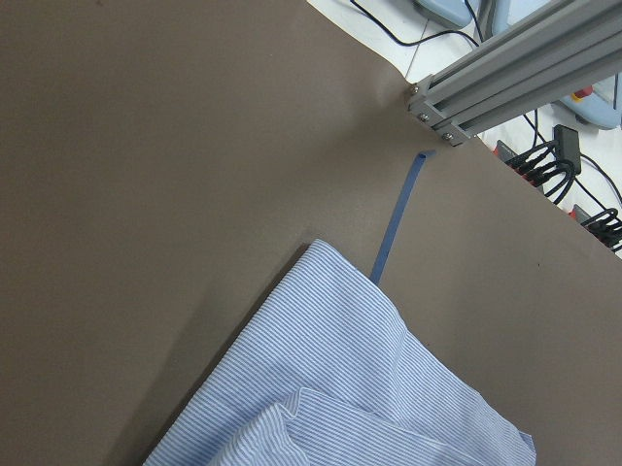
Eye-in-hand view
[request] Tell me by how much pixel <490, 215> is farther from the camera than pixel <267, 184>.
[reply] Approximately 11.0 centimeters.
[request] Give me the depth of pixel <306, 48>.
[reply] Approximately 38.0 centimeters.
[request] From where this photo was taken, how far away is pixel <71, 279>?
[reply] Approximately 27.5 centimeters.
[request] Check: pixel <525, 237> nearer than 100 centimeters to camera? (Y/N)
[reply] Y.
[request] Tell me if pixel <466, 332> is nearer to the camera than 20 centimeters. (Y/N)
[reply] N.
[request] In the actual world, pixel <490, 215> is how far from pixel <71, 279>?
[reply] Approximately 37.6 centimeters.
